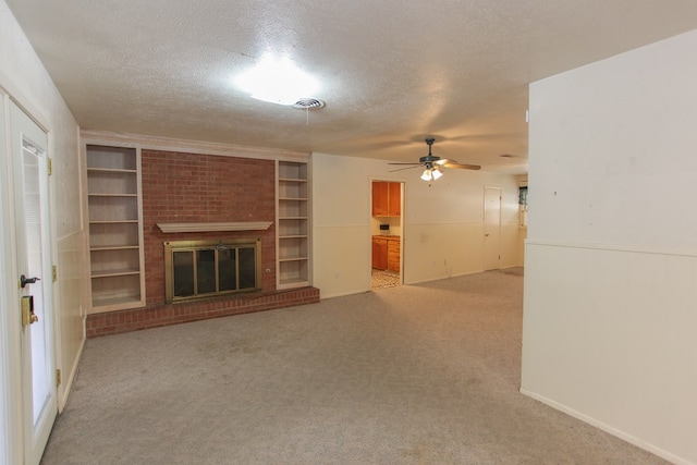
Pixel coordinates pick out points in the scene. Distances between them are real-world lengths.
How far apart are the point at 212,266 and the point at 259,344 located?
163 cm

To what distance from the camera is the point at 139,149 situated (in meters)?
4.22

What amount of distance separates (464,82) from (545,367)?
2.11 metres

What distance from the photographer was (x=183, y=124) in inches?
144

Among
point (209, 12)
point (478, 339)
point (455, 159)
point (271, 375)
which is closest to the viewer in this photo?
point (209, 12)

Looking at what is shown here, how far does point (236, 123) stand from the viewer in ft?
11.9

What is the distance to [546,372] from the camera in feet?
8.04

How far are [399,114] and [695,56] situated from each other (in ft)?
6.50

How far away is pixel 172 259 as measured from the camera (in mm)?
4457

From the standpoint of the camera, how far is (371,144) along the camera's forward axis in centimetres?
465

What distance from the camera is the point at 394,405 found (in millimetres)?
2436

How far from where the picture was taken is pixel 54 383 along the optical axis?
2.23m

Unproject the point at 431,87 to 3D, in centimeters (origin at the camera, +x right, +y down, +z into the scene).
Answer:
(62, -107, 255)

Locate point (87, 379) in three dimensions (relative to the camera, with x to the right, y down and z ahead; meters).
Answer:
(-2.13, 1.20, 2.81)

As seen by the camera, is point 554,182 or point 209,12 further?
point 554,182

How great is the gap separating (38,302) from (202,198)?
108 inches

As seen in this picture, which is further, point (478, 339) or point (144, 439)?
point (478, 339)

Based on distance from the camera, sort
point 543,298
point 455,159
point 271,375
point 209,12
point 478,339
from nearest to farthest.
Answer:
point 209,12
point 543,298
point 271,375
point 478,339
point 455,159

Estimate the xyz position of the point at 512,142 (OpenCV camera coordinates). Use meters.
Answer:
(2.08, -1.15, 4.37)

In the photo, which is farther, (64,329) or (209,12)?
(64,329)

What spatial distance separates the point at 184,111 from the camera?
10.4 feet

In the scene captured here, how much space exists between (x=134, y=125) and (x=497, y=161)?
541cm

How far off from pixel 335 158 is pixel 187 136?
222 centimetres
